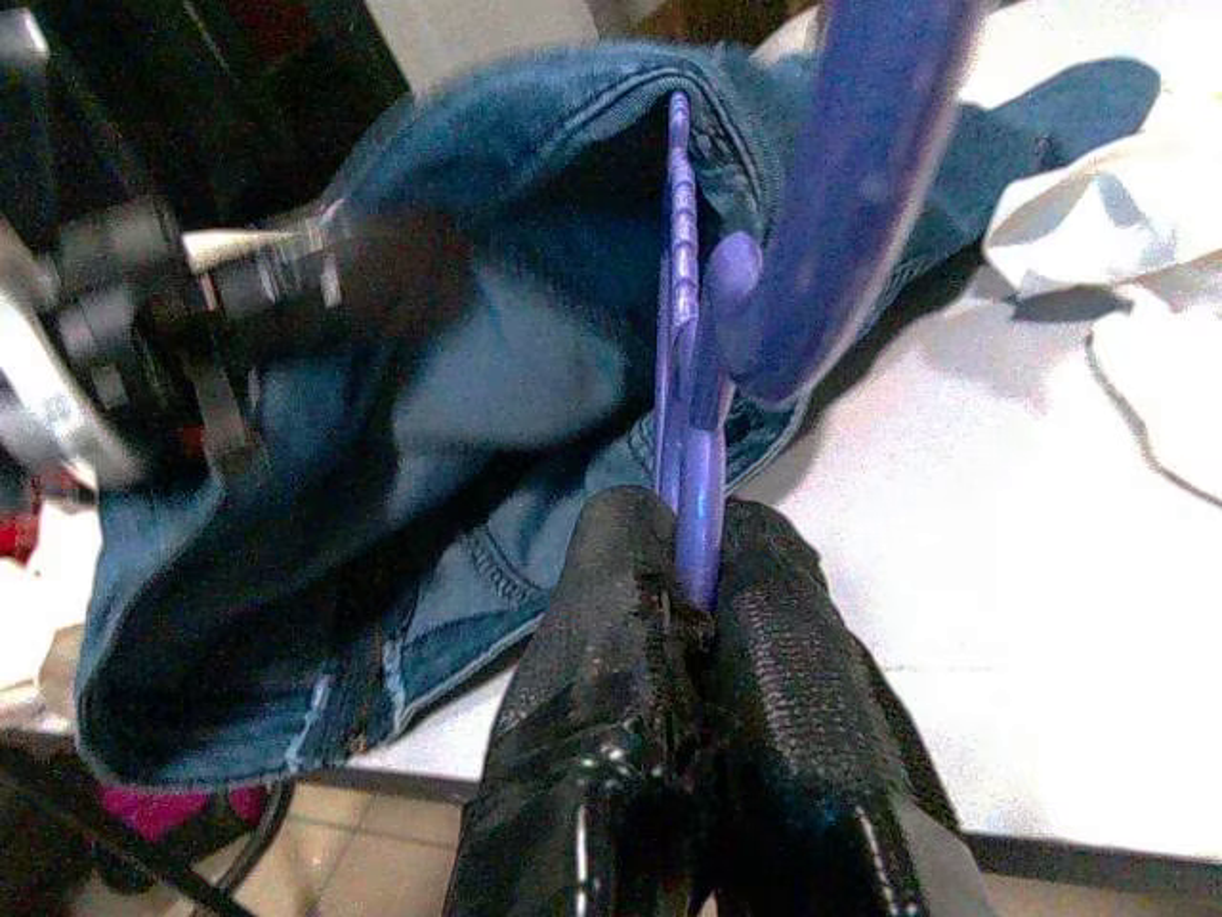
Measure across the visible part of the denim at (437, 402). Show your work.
Actual span: about 26.9 cm
Opposite edges: (159, 786), (696, 47)
Span in pixels = sqrt((696 - 159)^2 + (786 - 47)^2) = 914 px
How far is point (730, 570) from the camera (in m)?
0.076
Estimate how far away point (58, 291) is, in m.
0.180
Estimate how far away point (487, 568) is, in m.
0.275
